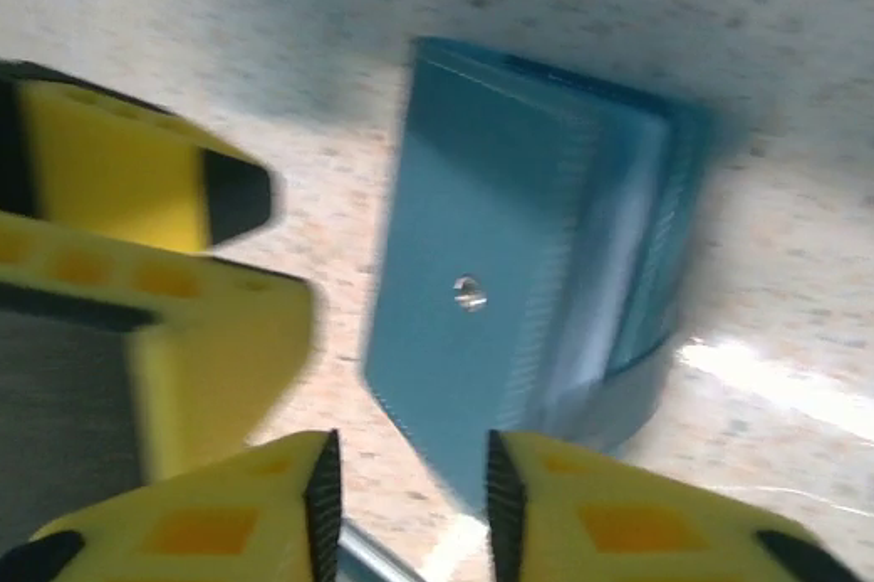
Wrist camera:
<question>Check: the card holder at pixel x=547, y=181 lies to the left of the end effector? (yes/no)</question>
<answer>No.</answer>
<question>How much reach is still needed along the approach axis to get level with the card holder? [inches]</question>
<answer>2.1 inches.</answer>
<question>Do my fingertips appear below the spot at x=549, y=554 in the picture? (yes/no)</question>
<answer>No.</answer>
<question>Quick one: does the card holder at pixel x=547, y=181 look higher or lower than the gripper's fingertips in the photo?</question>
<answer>Higher.</answer>
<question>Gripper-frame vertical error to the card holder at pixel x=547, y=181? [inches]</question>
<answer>Up by 0.8 inches.</answer>
